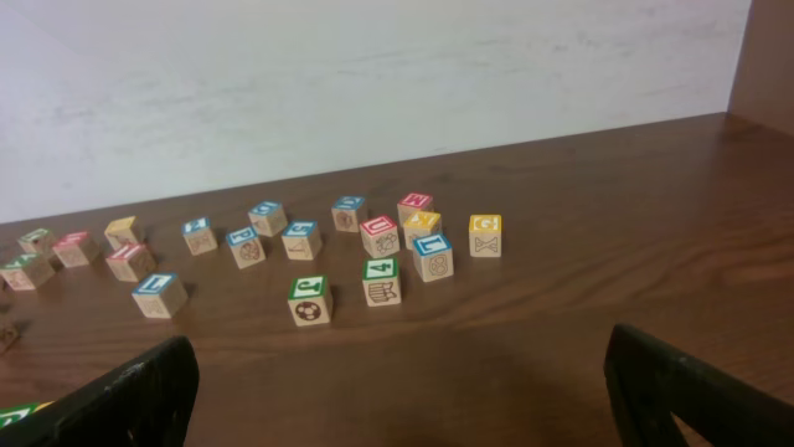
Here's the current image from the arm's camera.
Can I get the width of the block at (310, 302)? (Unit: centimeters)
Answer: About 3.5 cm.
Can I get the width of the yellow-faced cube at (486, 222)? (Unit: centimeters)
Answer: About 3.0 cm.
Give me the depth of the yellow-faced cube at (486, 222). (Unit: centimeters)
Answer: Close to 39.1 cm.
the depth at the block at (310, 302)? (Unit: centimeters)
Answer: 33.2 cm from the camera.
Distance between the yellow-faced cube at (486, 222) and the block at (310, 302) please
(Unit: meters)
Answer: Straight line: 0.182 m.
